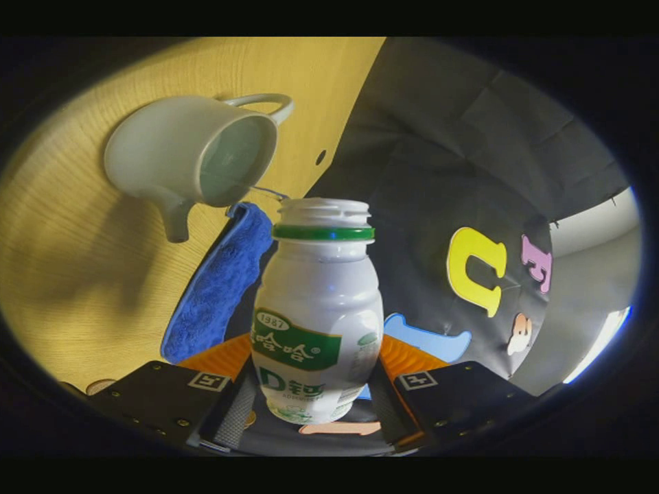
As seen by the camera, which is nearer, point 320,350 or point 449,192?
point 320,350

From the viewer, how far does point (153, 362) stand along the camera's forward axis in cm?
5.3

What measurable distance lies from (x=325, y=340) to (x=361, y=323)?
0.054ft

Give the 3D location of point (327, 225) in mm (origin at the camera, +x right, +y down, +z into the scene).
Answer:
(-1, -9, 78)

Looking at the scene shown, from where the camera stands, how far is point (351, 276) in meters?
0.08

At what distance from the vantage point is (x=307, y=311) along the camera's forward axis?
72 mm

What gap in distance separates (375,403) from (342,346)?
5.8 centimetres

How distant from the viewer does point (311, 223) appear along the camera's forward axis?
0.256ft

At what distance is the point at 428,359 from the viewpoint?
0.288 ft

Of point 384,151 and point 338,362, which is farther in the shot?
point 384,151

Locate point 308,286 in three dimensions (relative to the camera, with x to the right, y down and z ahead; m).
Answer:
(-0.008, 0.016, 0.075)

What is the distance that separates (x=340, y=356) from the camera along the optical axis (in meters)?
0.07

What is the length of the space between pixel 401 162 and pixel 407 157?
0.04 metres

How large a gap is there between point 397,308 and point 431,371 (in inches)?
18.13

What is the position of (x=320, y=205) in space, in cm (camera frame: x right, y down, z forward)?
(-0.3, -1.8, 7.7)

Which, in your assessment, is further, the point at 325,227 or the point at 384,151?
the point at 384,151

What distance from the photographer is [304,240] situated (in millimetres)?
75

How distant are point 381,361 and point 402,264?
0.49 m

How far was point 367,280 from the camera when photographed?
0.08 metres

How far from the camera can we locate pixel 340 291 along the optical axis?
7.6 cm

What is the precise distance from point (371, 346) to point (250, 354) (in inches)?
2.58
